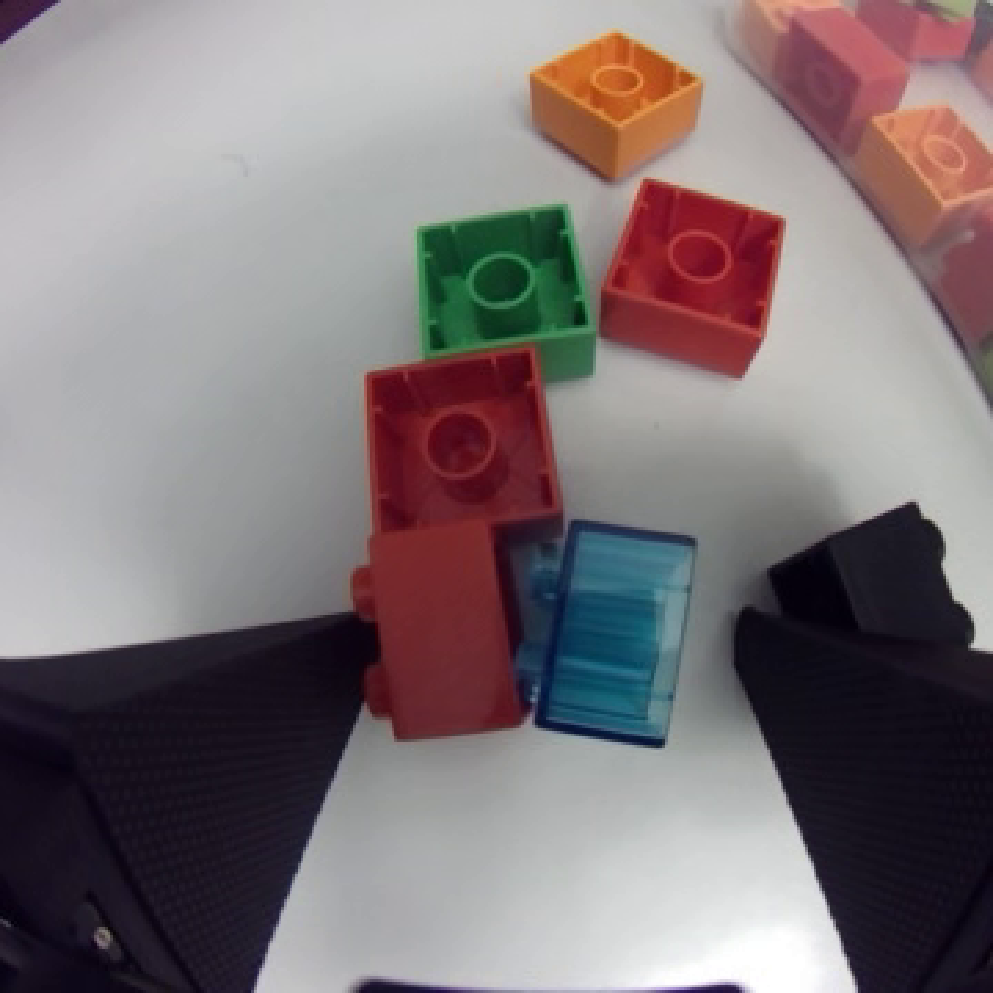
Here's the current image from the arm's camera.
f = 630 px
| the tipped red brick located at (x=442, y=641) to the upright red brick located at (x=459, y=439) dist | 39 millimeters |
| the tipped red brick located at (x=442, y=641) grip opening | 20 millimeters |
